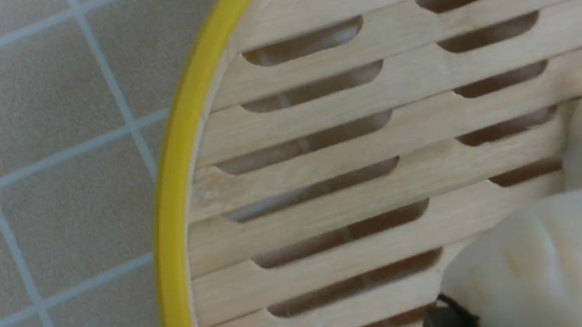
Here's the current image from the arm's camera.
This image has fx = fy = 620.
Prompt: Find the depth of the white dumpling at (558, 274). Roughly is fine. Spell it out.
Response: one hundred three millimetres

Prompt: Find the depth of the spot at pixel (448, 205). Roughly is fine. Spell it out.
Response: one hundred seventy-seven millimetres

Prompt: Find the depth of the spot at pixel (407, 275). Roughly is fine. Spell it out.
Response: one hundred seventy-four millimetres

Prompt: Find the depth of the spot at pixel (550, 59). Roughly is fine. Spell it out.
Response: one hundred eighty-six millimetres

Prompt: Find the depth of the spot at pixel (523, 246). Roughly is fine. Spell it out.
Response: one hundred nine millimetres

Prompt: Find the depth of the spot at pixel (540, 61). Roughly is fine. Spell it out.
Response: one hundred eighty-six millimetres

